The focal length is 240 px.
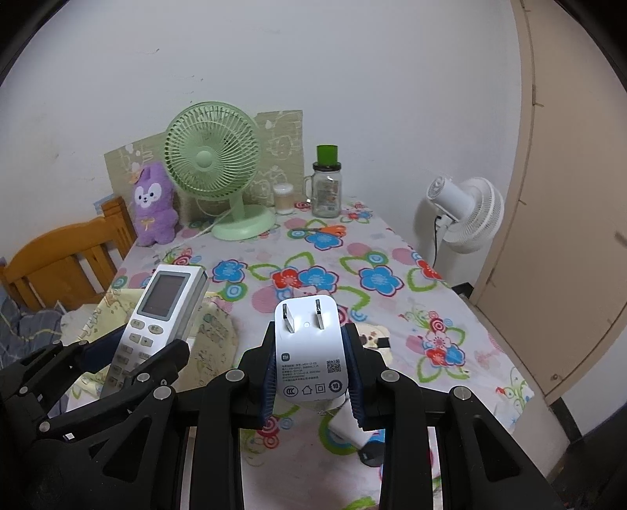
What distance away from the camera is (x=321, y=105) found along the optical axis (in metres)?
0.56

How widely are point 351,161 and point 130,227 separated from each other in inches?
28.26

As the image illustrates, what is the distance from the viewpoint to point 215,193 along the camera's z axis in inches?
18.17

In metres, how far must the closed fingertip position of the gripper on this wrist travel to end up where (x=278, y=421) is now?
0.17

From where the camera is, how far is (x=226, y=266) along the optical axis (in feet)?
1.53

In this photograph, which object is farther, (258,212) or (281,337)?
(258,212)

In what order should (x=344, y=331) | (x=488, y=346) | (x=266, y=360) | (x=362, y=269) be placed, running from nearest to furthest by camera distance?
(x=266, y=360)
(x=344, y=331)
(x=488, y=346)
(x=362, y=269)

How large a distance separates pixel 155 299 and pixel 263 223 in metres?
0.46

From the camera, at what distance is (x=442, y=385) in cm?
25.0

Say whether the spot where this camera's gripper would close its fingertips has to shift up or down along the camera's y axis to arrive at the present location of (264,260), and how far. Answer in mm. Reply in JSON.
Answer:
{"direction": "up", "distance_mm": 52}

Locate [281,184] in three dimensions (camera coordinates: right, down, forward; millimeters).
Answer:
(-84, -234, 639)

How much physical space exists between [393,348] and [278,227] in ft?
1.32

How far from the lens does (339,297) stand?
1.280 ft

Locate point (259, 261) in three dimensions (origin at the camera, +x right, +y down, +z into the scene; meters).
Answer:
(-0.104, -0.015, 0.480)

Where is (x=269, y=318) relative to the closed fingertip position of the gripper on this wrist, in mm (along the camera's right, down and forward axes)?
(-64, 39, 230)

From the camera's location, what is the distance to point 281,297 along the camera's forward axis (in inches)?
15.61

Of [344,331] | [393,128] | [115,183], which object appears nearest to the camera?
[344,331]

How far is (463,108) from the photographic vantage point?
62.6 centimetres

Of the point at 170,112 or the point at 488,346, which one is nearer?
the point at 488,346

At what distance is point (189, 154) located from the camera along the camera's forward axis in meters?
0.38

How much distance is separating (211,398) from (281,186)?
2.041ft

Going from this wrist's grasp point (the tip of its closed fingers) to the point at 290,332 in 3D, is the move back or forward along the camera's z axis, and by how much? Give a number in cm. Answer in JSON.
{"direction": "back", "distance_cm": 3.1}

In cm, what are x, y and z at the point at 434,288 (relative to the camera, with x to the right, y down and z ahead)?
(22.4, 3.7, 39.6)

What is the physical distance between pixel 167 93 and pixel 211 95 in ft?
0.42

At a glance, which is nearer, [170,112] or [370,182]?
[170,112]

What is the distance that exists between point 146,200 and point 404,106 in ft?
2.64

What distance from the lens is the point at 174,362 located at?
0.379ft
